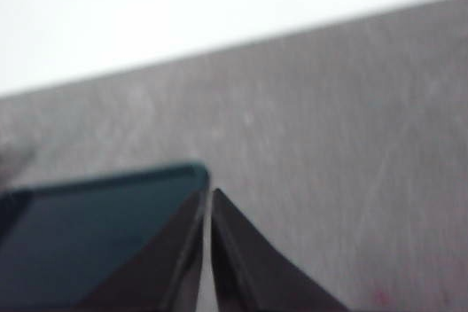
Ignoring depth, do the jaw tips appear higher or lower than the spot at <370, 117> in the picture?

Lower

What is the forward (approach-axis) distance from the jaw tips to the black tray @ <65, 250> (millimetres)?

About 193 millimetres

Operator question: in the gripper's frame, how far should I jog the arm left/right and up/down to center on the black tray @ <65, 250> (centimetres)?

12.9 centimetres to the left, 18.5 centimetres down

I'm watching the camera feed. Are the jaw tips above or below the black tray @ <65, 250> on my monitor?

Above

